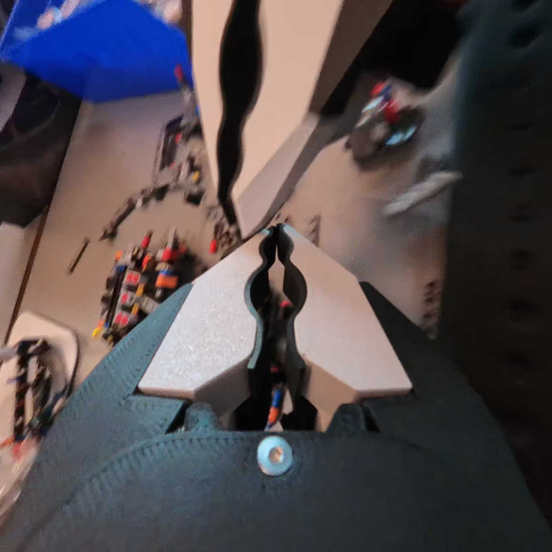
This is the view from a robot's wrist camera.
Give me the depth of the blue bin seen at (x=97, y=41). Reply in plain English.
9.5 inches or so.
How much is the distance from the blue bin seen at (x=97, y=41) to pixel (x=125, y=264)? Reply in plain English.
Looks like 8.0 inches.
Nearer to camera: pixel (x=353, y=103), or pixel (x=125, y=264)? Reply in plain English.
Looks like pixel (x=353, y=103).
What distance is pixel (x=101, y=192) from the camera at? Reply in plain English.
It's about 13.5 inches away.
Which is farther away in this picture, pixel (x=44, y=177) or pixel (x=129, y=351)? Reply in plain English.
Pixel (x=44, y=177) is more distant.
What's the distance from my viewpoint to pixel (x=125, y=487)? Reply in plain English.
It's about 1.9 inches away.
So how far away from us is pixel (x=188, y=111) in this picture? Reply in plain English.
Depth: 10.1 inches.
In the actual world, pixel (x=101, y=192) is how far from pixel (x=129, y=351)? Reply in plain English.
About 13.6 inches apart.
